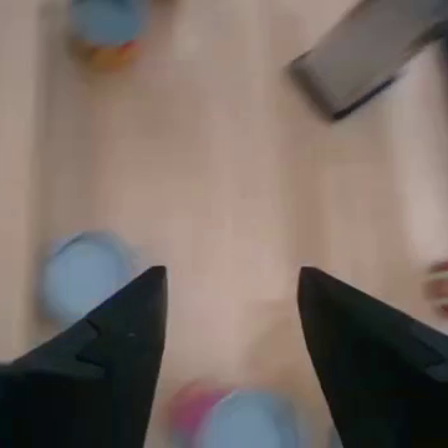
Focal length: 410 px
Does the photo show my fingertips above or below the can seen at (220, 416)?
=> Above.
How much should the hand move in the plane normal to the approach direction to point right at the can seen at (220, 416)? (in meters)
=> Right by 0.007 m, down by 0.130 m.
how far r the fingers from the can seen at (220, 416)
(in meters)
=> 0.155 m.
